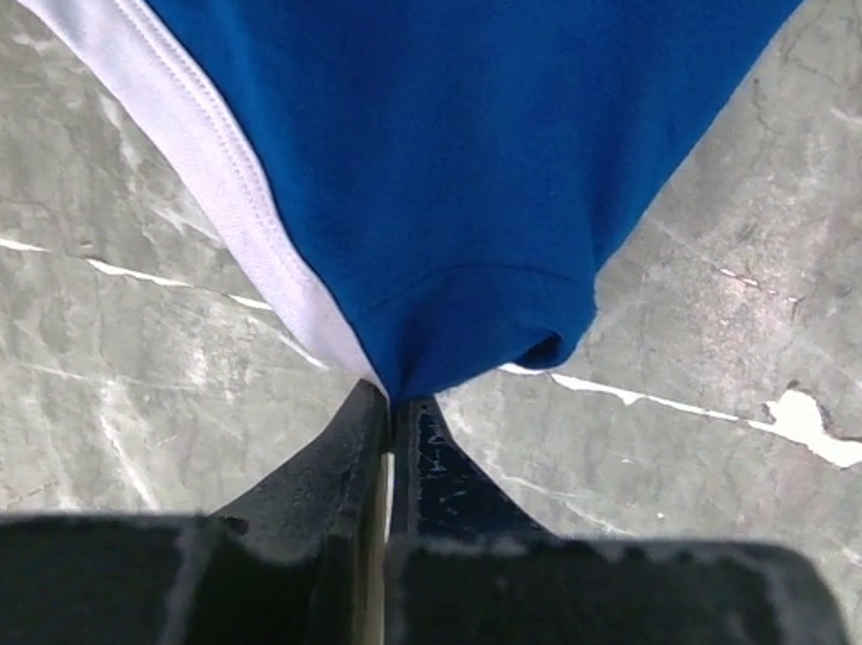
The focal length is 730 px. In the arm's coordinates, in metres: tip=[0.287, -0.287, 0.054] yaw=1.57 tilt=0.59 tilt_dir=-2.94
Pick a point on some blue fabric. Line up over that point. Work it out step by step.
Blue fabric: pixel (475, 56)
Going straight down, the gripper lands at: (413, 363)
Error right in the picture ≈ 0.011 m
Error up in the picture ≈ 0.065 m
Picture right, in the arm's axes = (cos(yaw), sin(yaw)) = (cos(1.57), sin(1.57)) = (0.001, 1.000)
Picture up, in the arm's axes = (-sin(yaw), cos(yaw)) = (-1.000, 0.001)
Move = error right × picture right + error up × picture up = 0.011 × (0.001, 1.000) + 0.065 × (-1.000, 0.001) = (-0.065, 0.011) m
Target = tip + move = (0.287, -0.287) + (-0.065, 0.011) = (0.222, -0.276) m
Distance to move = √((-0.065)² + 0.011²) = 0.066 m
Lined up already (within 0.02 m)? 0.066 ≥ 0.02, so no
